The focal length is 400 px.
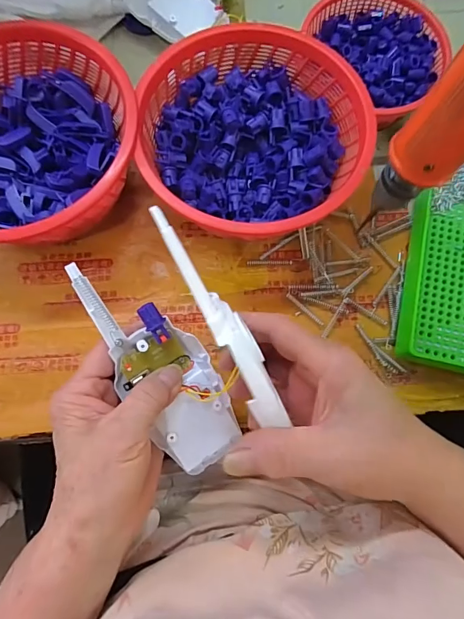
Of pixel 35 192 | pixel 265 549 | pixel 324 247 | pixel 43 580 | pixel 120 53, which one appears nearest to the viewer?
pixel 43 580

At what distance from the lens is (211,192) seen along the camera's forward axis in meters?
0.33

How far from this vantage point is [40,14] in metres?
0.38

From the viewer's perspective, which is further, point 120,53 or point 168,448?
point 120,53

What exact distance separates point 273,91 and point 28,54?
0.681ft

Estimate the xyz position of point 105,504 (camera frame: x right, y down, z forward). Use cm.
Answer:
(-6.9, 10.6, 21.6)

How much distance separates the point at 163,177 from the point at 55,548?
0.26 metres

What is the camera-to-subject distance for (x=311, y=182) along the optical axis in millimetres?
332

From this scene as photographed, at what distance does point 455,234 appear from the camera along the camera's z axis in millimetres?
352

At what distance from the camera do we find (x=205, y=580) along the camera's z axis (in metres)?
0.25

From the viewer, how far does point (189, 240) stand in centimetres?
35.6

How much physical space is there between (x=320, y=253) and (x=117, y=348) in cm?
19.4

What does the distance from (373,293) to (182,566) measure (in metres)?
0.26

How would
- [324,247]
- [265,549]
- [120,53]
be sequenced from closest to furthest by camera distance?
[265,549] < [324,247] < [120,53]

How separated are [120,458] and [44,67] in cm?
32.9

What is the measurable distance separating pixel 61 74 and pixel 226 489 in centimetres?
36.7

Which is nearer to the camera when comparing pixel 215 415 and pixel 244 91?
pixel 215 415

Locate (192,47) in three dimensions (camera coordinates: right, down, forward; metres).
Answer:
(-0.032, -0.209, 0.318)

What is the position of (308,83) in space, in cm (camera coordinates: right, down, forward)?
(6.7, -19.7, 34.7)

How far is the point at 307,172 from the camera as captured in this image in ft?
1.09

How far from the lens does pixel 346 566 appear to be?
23.6 centimetres

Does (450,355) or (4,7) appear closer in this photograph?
(450,355)

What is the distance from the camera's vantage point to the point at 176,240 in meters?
0.19
